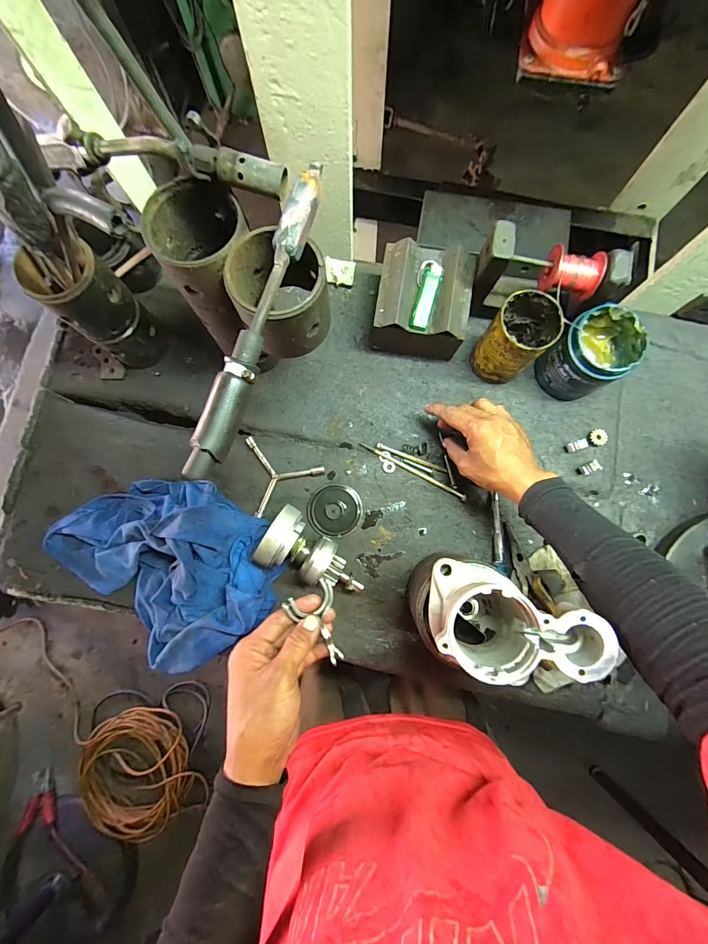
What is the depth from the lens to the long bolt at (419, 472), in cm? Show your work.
Edges: (360, 443), (466, 500)
True span across the view: about 16.9 cm
Apparent span = sqrt((466 - 360)^2 + (500 - 443)^2) = 120 px
Focal length: about 370 px
Distance = focal length * true span / apparent span = 370 * 16.9 / 120 = 52.1 cm
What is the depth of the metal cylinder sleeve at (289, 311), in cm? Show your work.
Edges: (274, 227), (275, 359)
True span across the view: about 12.5 cm
Apparent span = sqrt((275 - 274)^2 + (359 - 227)^2) = 132 px
Distance = focal length * true span / apparent span = 370 * 12.5 / 132 = 35.0 cm
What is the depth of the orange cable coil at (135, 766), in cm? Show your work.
Edges: (109, 718), (158, 836)
True span across the view: about 40.4 cm
Apparent span = sqrt((158 - 109)^2 + (836 - 718)^2) = 128 px
Distance = focal length * true span / apparent span = 370 * 40.4 / 128 = 116.8 cm
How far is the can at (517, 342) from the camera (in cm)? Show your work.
Edges: (550, 295), (488, 383)
True span across the view: about 14.2 cm
Apparent span = sqrt((550 - 488)^2 + (383 - 295)^2) = 108 px
Distance = focal length * true span / apparent span = 370 * 14.2 / 108 = 48.6 cm
